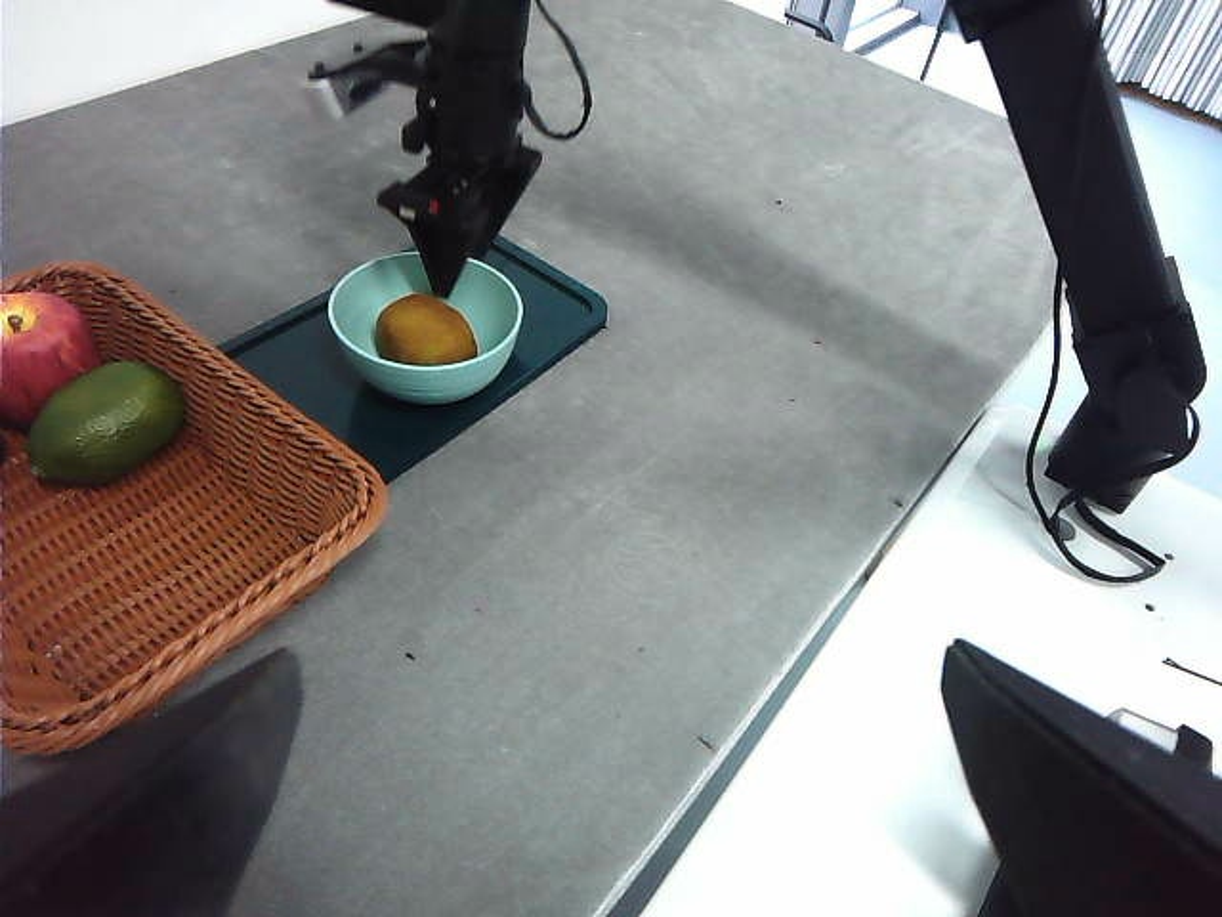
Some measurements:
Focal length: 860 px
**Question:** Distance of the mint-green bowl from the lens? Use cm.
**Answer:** 53.8 cm

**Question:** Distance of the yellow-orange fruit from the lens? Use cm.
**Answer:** 55.5 cm

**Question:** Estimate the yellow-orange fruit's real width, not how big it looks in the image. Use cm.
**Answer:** 6.1 cm

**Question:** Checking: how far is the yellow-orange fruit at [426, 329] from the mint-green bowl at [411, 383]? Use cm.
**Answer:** 4.0 cm

